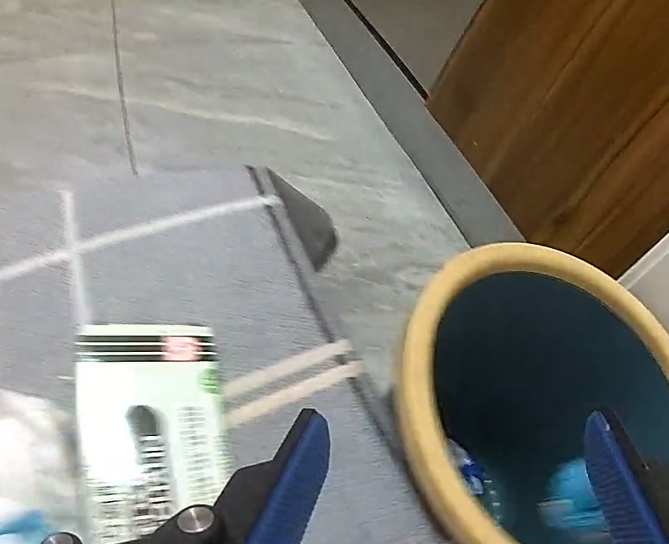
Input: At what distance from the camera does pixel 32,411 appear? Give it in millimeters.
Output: I'd estimate 186mm.
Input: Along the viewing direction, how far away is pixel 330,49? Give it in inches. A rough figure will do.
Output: I'd estimate 39in.
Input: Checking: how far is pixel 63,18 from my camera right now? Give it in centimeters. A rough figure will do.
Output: It's roughly 80cm from the lens.
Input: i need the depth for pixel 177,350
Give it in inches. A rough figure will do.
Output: About 10in from the camera.
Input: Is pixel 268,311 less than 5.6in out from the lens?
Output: no
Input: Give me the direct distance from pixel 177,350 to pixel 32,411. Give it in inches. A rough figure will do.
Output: Estimated: 3in.
